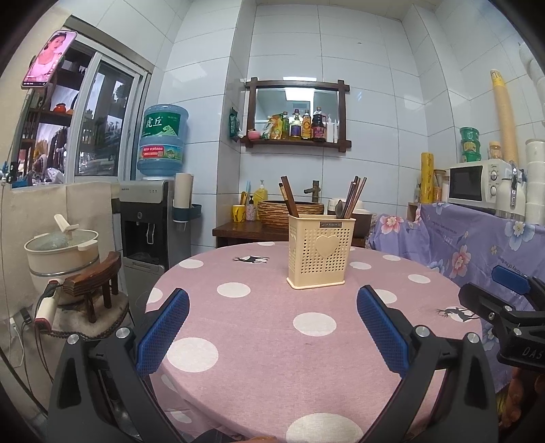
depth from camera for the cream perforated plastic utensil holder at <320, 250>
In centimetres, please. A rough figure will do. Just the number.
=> 43
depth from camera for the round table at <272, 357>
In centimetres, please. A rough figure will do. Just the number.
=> 23
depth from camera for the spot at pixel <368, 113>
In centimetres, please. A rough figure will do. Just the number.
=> 128
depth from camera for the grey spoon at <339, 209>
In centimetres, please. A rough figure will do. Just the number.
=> 48
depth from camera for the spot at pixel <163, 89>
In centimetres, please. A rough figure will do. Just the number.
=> 104
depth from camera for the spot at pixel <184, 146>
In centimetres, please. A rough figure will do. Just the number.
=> 109
